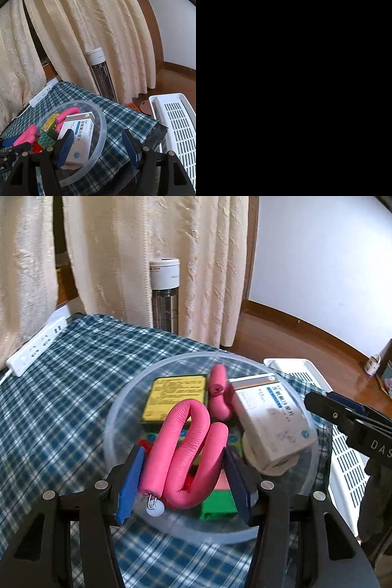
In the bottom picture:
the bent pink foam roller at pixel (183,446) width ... 0.045 meters
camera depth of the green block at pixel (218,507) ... 0.124 meters
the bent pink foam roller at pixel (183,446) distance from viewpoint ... 0.116 meters
